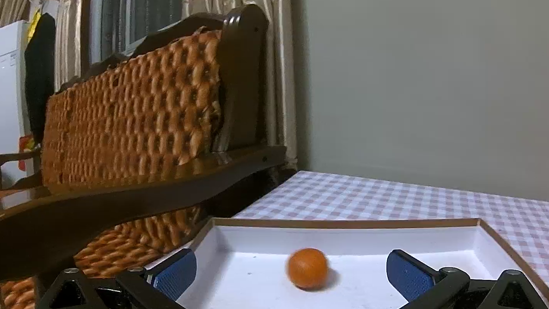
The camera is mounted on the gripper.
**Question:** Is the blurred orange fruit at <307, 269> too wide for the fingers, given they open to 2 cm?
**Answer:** Yep.

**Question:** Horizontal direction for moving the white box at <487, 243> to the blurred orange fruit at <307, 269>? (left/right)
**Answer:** Left.

